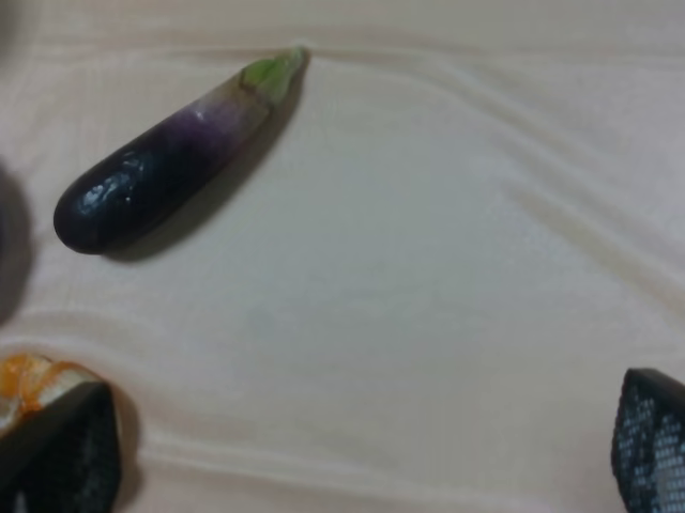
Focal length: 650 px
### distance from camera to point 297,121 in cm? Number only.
39.2

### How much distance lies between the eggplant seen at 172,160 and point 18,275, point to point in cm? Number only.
12.4

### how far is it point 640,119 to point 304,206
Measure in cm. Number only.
20.0

